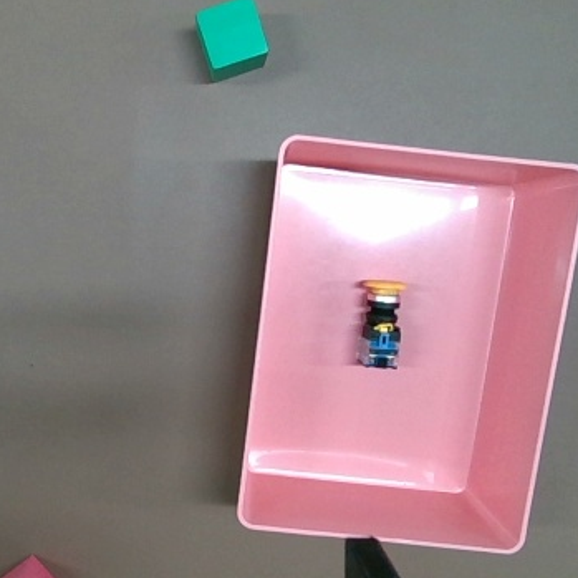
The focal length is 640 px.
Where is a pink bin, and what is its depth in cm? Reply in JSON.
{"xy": [418, 454], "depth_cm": 62.5}
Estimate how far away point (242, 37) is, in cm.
52.8
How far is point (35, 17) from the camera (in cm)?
57.7
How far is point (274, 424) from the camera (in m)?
0.62
